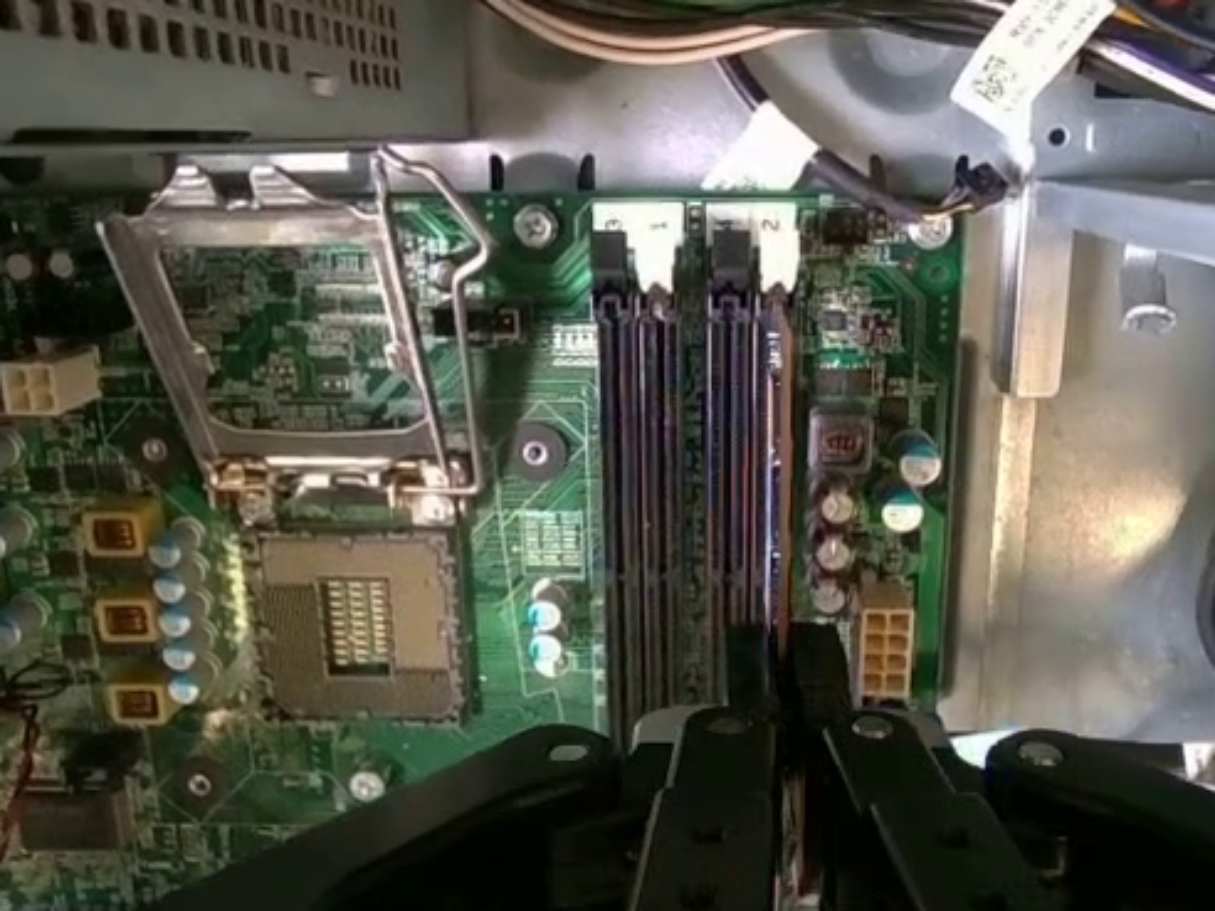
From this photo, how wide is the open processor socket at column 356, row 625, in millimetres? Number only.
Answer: 39
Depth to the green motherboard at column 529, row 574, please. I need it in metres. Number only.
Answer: 0.196
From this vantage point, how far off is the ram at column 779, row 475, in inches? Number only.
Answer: 7.2
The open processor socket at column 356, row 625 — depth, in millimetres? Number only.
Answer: 198
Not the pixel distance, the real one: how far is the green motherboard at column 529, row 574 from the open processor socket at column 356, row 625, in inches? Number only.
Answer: 1.5
